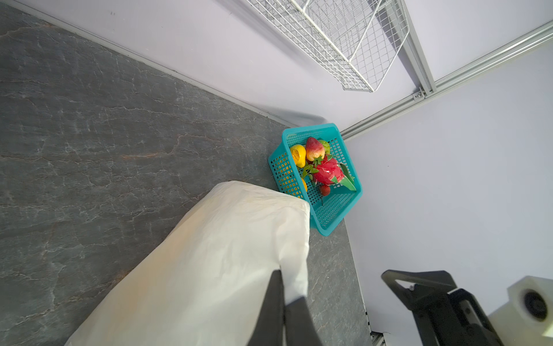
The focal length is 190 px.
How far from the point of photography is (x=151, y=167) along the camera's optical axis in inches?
13.42

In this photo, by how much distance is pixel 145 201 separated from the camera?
31.9 cm

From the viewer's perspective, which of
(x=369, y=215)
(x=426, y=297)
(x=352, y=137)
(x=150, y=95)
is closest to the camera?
(x=426, y=297)

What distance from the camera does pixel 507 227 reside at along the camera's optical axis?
0.534 meters

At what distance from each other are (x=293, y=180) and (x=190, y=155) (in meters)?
0.237

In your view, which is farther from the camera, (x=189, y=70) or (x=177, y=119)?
(x=189, y=70)

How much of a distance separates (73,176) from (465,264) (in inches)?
36.67

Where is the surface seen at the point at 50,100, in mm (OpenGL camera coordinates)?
(-326, 93, -276)

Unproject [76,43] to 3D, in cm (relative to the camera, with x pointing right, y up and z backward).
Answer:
(-33.4, 19.5, -31.9)

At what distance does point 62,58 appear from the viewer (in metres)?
0.300

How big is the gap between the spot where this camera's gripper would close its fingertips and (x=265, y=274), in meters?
0.061

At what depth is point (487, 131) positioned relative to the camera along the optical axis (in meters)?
0.582

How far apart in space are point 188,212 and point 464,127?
2.700ft

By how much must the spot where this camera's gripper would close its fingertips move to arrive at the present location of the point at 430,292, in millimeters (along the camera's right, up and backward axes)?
(178, -84, -136)

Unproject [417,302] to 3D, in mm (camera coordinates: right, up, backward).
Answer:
(170, -152, -239)

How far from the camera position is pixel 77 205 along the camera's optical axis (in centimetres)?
26.3

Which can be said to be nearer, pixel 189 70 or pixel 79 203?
pixel 79 203

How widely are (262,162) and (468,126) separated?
656 millimetres

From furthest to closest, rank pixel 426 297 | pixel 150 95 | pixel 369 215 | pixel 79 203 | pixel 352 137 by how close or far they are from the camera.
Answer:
pixel 352 137 → pixel 369 215 → pixel 150 95 → pixel 79 203 → pixel 426 297

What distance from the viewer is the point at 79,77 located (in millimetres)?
308

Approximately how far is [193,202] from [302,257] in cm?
32.8

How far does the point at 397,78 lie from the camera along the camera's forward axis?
61.4cm

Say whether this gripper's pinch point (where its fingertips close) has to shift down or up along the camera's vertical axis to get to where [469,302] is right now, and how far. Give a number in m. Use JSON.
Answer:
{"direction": "down", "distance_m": 0.088}

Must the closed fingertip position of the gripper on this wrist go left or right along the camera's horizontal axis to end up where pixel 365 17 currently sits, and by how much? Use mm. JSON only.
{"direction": "right", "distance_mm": 173}

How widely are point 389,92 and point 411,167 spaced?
0.264m

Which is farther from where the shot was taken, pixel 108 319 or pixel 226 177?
pixel 226 177

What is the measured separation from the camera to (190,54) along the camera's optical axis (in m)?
0.424
